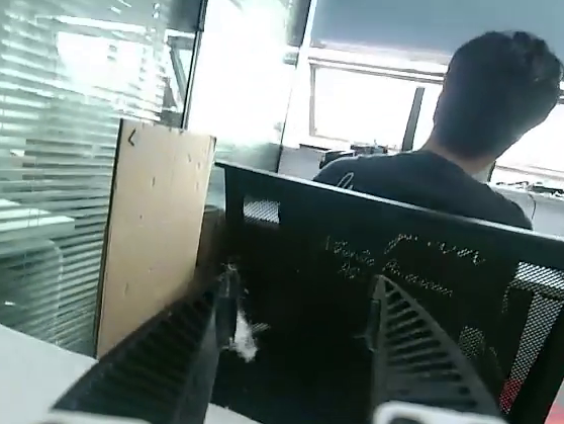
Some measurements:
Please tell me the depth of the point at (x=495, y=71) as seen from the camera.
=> around 0.787 m
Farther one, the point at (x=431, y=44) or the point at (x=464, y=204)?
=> the point at (x=431, y=44)
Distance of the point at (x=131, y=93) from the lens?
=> around 1.096 m
